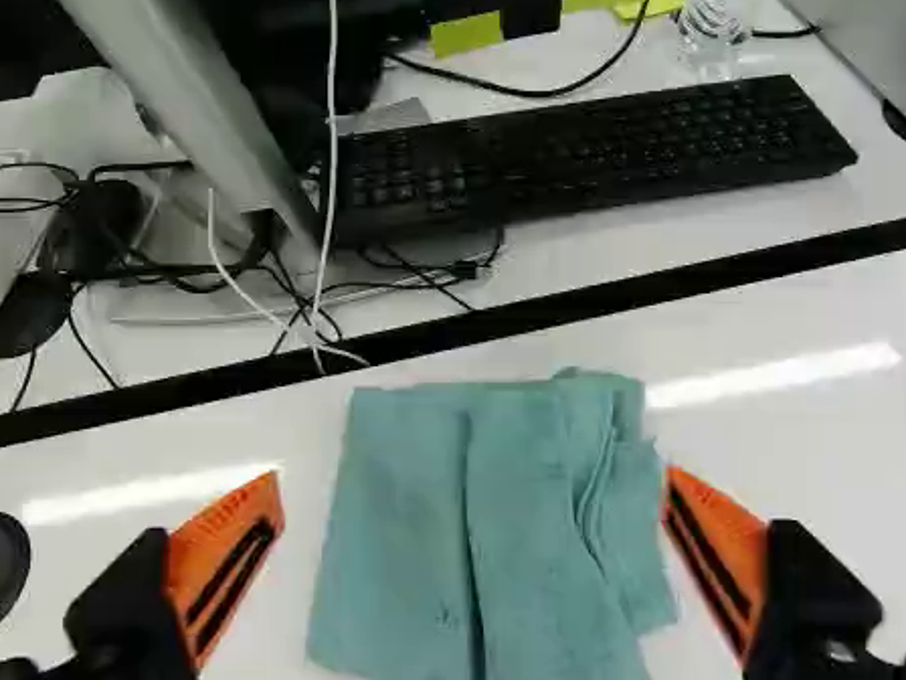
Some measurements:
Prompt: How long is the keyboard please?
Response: 41.8 centimeters

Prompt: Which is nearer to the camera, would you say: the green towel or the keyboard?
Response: The green towel

